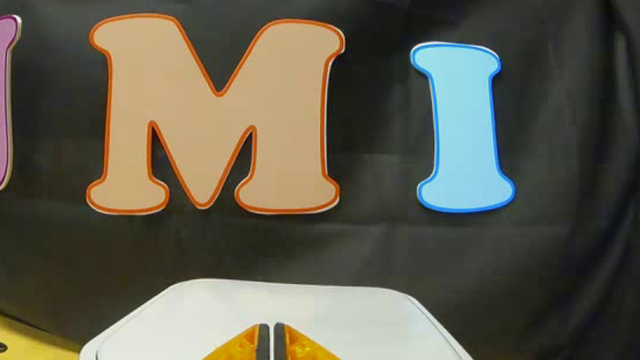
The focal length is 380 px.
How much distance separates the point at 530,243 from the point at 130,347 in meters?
0.57

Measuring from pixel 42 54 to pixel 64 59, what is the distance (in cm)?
4.6

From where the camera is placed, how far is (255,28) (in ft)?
1.50

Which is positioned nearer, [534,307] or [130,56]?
[130,56]

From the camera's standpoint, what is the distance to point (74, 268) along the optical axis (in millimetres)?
475

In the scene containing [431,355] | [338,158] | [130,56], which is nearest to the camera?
[431,355]

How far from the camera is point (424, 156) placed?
1.773ft

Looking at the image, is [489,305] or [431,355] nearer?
[431,355]

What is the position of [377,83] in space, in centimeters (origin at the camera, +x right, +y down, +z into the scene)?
(8.6, -15.7, 52.4)

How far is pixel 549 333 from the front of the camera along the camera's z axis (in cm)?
55.2

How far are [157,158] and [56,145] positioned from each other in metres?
0.16

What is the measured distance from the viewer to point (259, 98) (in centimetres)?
47.0

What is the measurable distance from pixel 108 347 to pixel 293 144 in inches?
15.03

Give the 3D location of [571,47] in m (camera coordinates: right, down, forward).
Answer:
(0.491, -0.274, 0.555)

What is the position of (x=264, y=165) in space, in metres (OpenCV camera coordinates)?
(-0.073, -0.022, 0.492)

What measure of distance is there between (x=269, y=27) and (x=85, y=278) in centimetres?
50.5

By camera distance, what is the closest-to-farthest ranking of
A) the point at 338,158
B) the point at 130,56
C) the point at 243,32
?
the point at 130,56, the point at 243,32, the point at 338,158

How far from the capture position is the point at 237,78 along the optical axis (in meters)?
0.46

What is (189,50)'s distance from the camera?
435mm

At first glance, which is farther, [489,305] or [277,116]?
[489,305]

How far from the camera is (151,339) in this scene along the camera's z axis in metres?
0.18

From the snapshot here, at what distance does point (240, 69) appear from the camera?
0.46 m

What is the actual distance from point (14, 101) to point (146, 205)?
0.930ft
